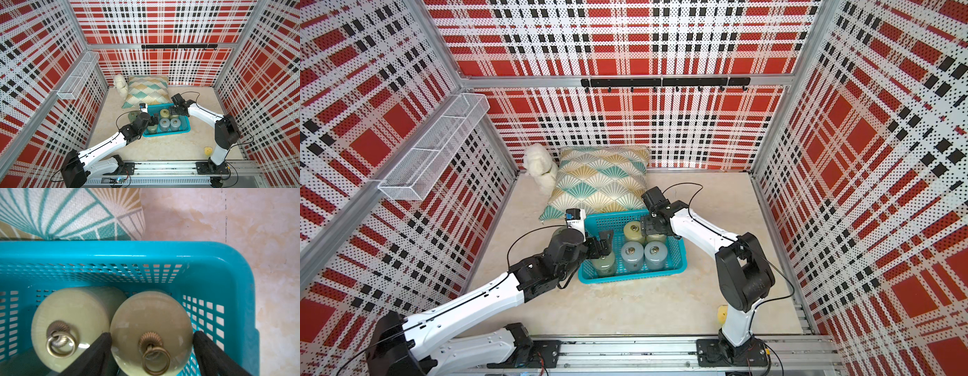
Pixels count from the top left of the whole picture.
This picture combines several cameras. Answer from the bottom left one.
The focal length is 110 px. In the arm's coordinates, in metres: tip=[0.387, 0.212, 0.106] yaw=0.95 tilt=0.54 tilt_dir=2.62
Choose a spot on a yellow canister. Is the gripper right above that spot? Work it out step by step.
Yellow canister: at (150, 314)
Spot straight below the gripper: (150, 341)
Offset right in the picture ≈ 0.000 m
Offset up in the picture ≈ 0.023 m
Picture right, in the arm's axes = (cos(yaw), sin(yaw)) = (cos(0.95), sin(0.95)) = (0.582, 0.813)
Picture up, in the arm's axes = (-sin(yaw), cos(yaw)) = (-0.813, 0.582)
Move = offset right × picture right + offset up × picture up = 0.000 × (0.582, 0.813) + 0.023 × (-0.813, 0.582) = (-0.019, 0.013) m
New position = tip + move = (0.387, 0.212) + (-0.019, 0.013) = (0.368, 0.225) m
Length of the move = √((-0.019)² + 0.013²) = 0.023 m
Lined up (within 0.02 m)? 0.023 ≥ 0.02, so no
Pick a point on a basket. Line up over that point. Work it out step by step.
Basket: at (130, 251)
Spot straight below the gripper: (150, 341)
Offset right in the picture ≈ -0.016 m
Offset up in the picture ≈ 0.072 m
Picture right, in the arm's axes = (cos(yaw), sin(yaw)) = (cos(0.95), sin(0.95)) = (0.582, 0.813)
Picture up, in the arm's axes = (-sin(yaw), cos(yaw)) = (-0.813, 0.582)
Move = offset right × picture right + offset up × picture up = -0.016 × (0.582, 0.813) + 0.072 × (-0.813, 0.582) = (-0.068, 0.029) m
New position = tip + move = (0.387, 0.212) + (-0.068, 0.029) = (0.319, 0.241) m
Length of the move = √((-0.068)² + 0.029²) = 0.074 m
Lined up to begin with (within 0.02 m)? 0.074 ≥ 0.02, so no
